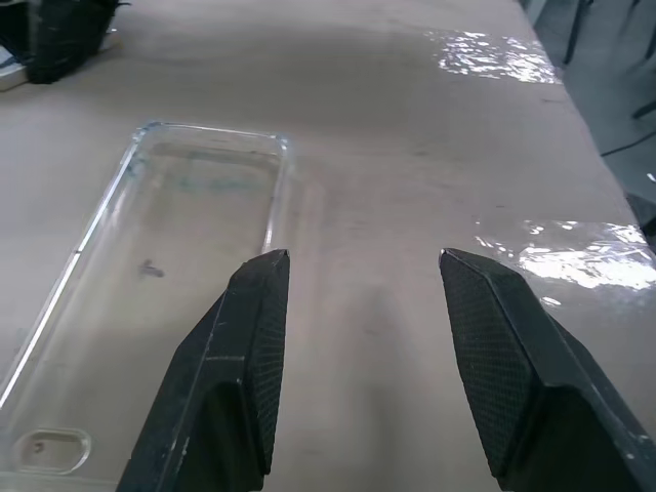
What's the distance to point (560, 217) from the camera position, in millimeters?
Depth: 151 mm.
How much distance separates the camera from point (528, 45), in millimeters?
Estimated at 235 mm.
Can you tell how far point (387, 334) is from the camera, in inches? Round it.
I'd estimate 4 in.
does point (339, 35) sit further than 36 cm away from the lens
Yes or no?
no
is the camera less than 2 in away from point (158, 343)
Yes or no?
no
